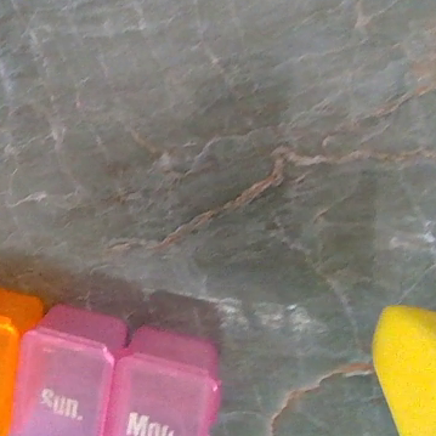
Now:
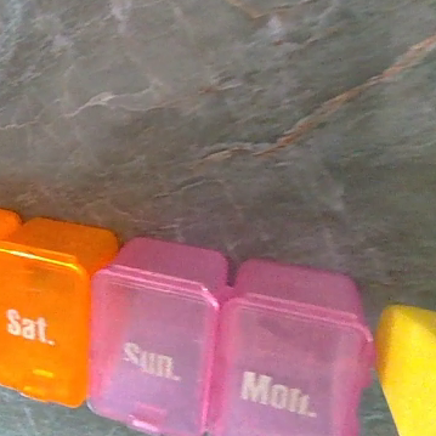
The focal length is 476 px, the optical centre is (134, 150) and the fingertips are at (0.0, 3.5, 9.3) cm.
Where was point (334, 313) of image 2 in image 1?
[197, 370]
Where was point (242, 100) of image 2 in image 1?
[140, 208]
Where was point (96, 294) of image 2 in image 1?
[23, 350]
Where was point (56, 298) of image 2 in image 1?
out of view
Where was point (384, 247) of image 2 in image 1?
[232, 322]
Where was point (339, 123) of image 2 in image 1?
[205, 231]
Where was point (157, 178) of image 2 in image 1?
[75, 259]
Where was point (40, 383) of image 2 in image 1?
out of view
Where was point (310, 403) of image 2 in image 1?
out of view
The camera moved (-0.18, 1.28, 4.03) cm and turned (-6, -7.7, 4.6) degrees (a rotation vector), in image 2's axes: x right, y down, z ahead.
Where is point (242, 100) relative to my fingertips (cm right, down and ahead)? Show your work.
Match in image 1: (140, 208)
Lens distortion: small
With the camera's turn undone = (140, 208) rotated by (6, 7.7, -4.6) degrees = (207, 155)
Shift in y = 155 - 100 = 55 px
Pixels from centre = 155 - 150 = 5 px
Depth = (focal length · move down - pixels from centre · move ahead) / shift = (476 · 1.28 - 5 · 4.03) / 55 = (609.28 - 20.15) / 55 = 589.13 / 55 = 10.7 cm
Right of the camera = (x - centre x) · depth / focal length = (242 - 134) · 10.7 / 476 = 2.4 cm
Down from the camera = (y - centre y) · depth / focal length = (100 - 150) · 10.7 / 476 = -1.1 cm
Offset = (right, down, depth) - fingertips = (2.4, -1.1, 10.7) - (0.0, 3.5, 9.3) = (2.4, -4.6, 1.4) cm
If I closed now, would that point be between the fingertips? no
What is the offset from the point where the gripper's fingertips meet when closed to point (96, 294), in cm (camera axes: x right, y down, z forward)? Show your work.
Match in image 1: (23, 350)
Lens distortion: small
With the camera's turn undone = (23, 350) rotated by (6, 7.7, -4.6) degrees = (105, 296)
Shift in x = 105 - 96 = 9 px, too small to triangulate
Depth ≈ 10.5 cm
Right of the camera = (x - centre x) · depth / focal length = (96 - 134) · 10.5 / 476 = -0.8 cm
Down from the camera = (y - centre y) · depth / focal length = (294 - 150) · 10.5 / 476 = 3.2 cm
Offset = (right, down, depth) - fingertips = (-0.8, 3.2, 10.5) - (0.0, 3.5, 9.3) = (-0.8, -0.3, 1.2) cm
If I closed now, would that point be between the fingertips? maybe
